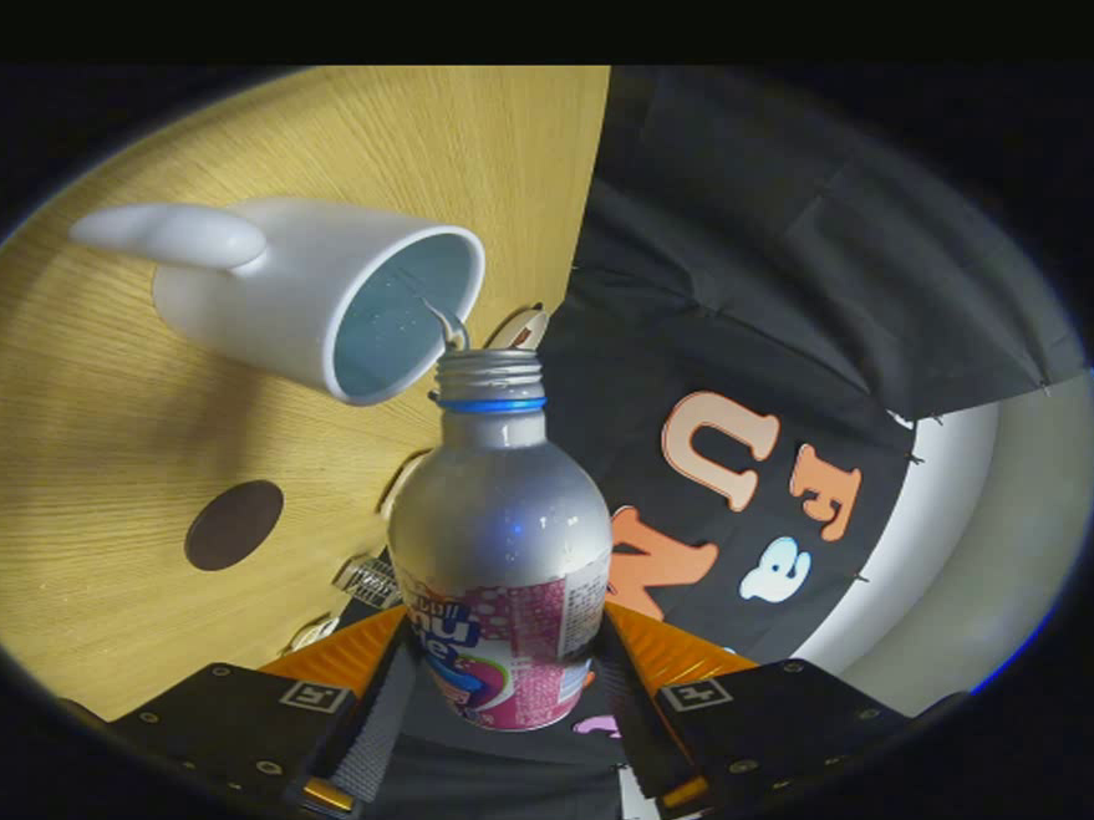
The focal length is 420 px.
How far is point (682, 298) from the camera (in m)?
0.91
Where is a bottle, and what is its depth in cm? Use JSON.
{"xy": [500, 548], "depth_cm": 9.1}
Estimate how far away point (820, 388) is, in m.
0.90
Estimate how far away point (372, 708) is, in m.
0.07
